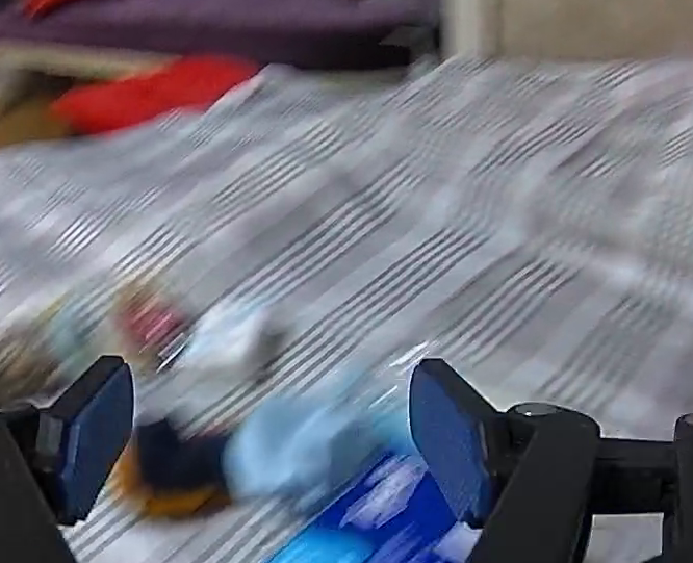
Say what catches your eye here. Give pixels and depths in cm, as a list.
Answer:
- plush (174, 470): 42.7 cm
- light-blue cloth (286, 451): 43.2 cm
- tissue box (360, 527): 36.1 cm

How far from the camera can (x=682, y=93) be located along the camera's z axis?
0.77 meters

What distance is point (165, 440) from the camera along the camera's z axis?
42.9cm

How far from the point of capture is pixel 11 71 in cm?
245.7

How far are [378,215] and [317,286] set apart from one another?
0.434 feet

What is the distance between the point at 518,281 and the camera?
2.179 ft

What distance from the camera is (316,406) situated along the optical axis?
1.526 ft

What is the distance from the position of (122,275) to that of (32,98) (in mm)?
2203

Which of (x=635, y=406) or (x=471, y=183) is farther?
(x=471, y=183)

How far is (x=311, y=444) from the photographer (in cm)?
43.1

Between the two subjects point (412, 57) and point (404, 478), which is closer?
point (404, 478)

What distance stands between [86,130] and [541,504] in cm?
146.2

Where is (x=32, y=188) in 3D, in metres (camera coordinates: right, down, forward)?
(-0.355, -0.100, 0.826)

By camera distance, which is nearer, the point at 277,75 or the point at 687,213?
the point at 687,213

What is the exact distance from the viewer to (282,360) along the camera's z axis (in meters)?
0.58

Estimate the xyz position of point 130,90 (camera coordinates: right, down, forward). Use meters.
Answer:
(-0.432, -0.380, 1.479)

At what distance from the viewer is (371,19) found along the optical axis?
5.331ft

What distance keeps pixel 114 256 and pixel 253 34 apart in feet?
3.71
